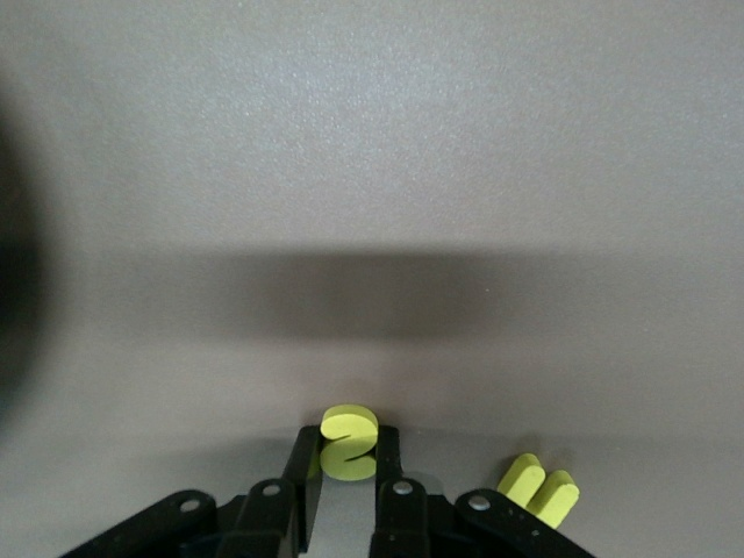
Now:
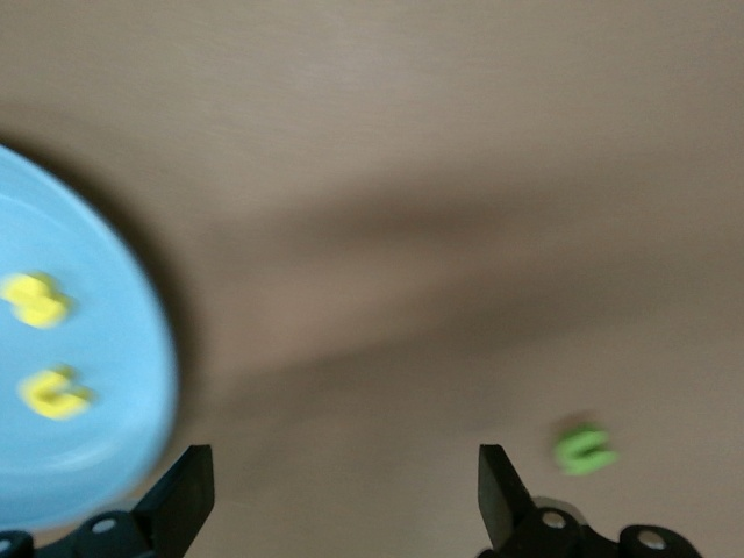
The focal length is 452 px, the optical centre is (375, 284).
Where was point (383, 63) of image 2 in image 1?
[419, 43]
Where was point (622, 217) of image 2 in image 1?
[654, 351]
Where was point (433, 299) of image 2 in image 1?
[381, 378]
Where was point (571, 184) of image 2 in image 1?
[606, 286]
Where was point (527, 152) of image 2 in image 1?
[565, 227]
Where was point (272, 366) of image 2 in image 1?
[127, 401]
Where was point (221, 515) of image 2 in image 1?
out of view
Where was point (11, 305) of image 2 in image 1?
out of view
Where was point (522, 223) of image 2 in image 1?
[530, 316]
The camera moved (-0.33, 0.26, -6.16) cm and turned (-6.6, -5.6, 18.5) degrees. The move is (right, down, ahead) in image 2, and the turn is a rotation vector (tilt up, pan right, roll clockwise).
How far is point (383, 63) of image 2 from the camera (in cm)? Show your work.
In image 1: (419, 43)
Lens distortion: small
With the camera's turn undone = (419, 43) rotated by (6.6, 5.6, -18.5) degrees = (374, -39)
Disparity in y = -39 - 63 = -102 px
Pixels from centre = -39 - 284 = -323 px
Depth = (focal length · move down - pixels from centre · move ahead) / disparity = (452 · 0.26 - (-323) · (-6.16)) / (-102) = (117.52 - 1989.68) / (-102) = -1872.16 / (-102) = 18.4 cm
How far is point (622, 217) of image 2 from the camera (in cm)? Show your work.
In image 1: (654, 351)
Lens distortion: small
With the camera's turn undone = (654, 351) rotated by (6.6, 5.6, -18.5) degrees = (718, 197)
Disparity in x = 718 - 622 = 96 px
Pixels from centre = 718 - 375 = 343 px
Depth = (focal length · move right - pixels from centre · move ahead) / disparity = (452 · (-0.33) - 343 · (-6.16)) / 96 = (-149.16 - (-2112.88)) / 96 = 1963.72 / 96 = 20.5 cm
